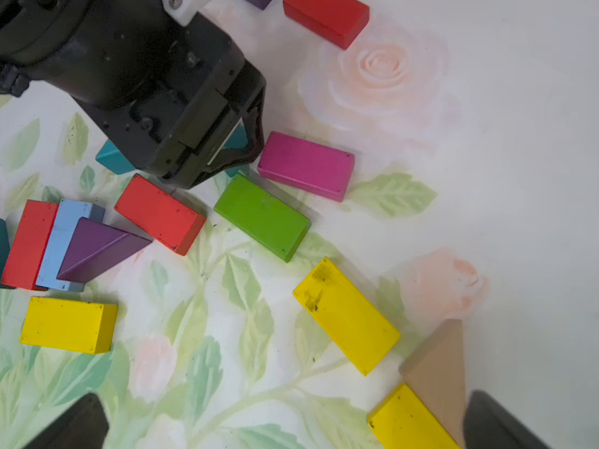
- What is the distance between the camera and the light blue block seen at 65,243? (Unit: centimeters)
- 25.7 cm
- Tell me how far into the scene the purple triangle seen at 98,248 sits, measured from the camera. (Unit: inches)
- 9.4 in
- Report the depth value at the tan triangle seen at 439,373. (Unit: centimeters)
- 18.2 cm
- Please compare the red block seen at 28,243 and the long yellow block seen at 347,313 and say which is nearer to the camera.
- the long yellow block
